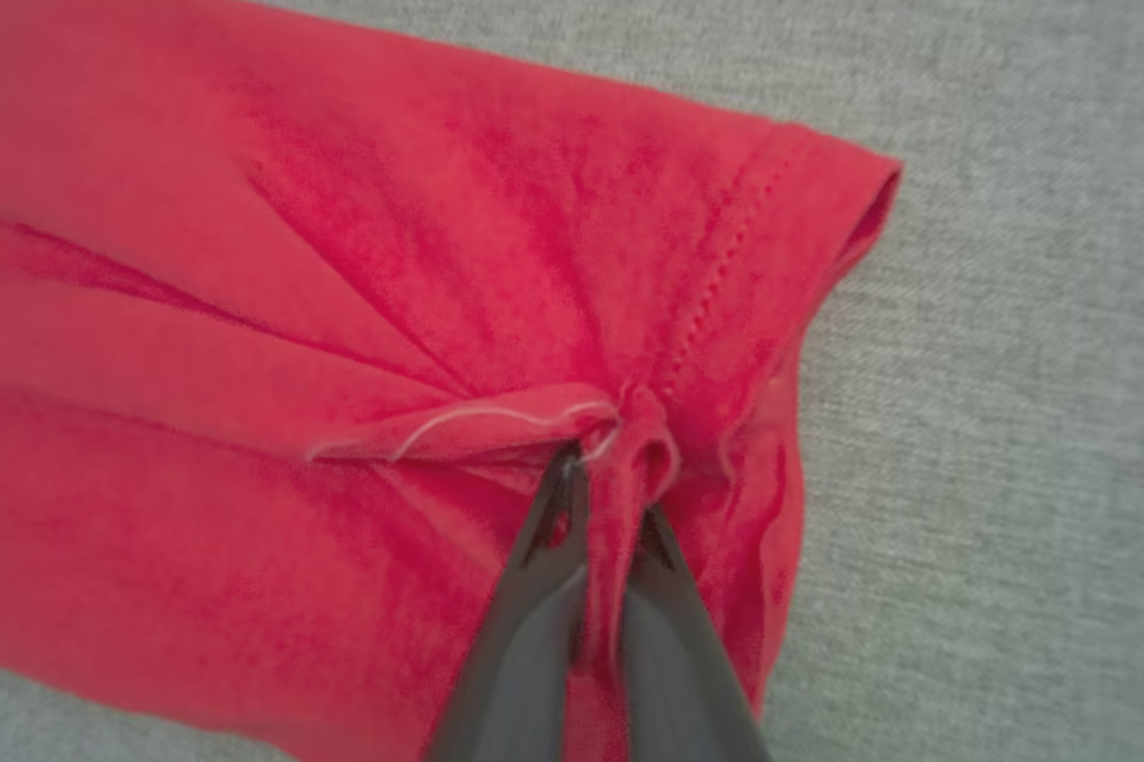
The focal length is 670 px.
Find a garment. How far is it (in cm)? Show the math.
Location: (195, 268)
Edges: (145, 710), (312, 18)
Span in the image = √((312 − 145)² + (710 − 18)²) = 712 px
Physical span ≈ 13.2 cm
Depth = focal length × physical span ÷ span in the image = 670 × 13.2 ÷ 712 = 12.4 cm
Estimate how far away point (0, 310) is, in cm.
12.8
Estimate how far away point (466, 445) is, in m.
0.106
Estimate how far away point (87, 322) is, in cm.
12.3
